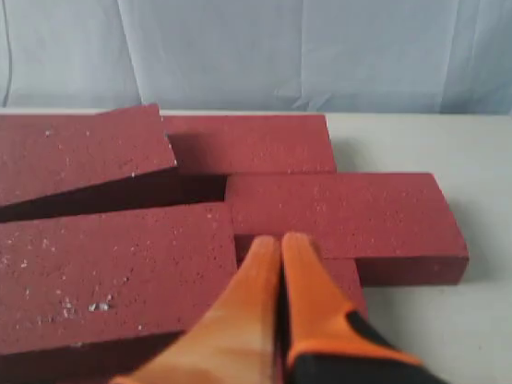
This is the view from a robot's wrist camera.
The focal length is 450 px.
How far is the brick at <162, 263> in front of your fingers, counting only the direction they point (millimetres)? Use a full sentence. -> In the gripper's forward direction, the gap from the tips to the brick at <162, 263> measures 199 mm.
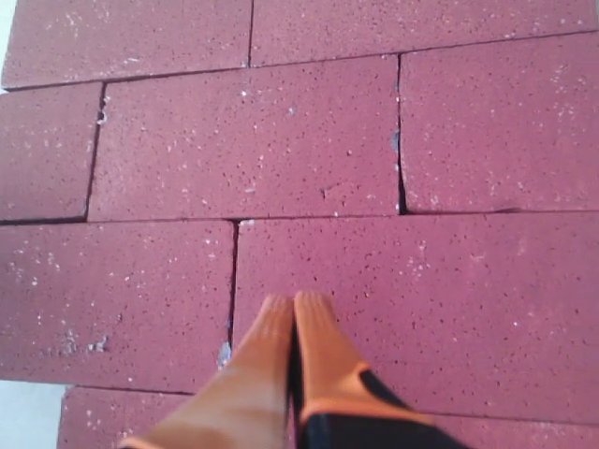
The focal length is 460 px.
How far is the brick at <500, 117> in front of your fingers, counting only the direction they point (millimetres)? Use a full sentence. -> In the gripper's forward direction, the gap from the tips to the brick at <500, 117> measures 197 mm.
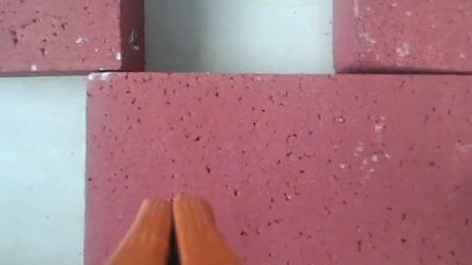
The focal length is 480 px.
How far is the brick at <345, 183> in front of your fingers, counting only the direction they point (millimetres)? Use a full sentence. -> In the gripper's forward direction, the gap from the tips to the brick at <345, 183> measures 70 mm.
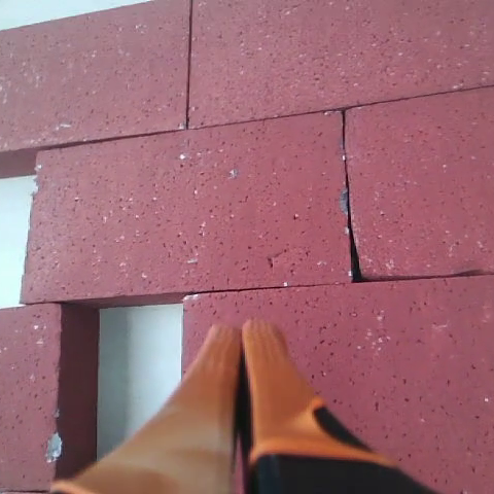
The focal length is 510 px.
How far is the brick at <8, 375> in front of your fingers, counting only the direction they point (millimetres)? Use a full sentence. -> In the gripper's forward direction, the gap from the tips to the brick at <8, 375> measures 198 mm.
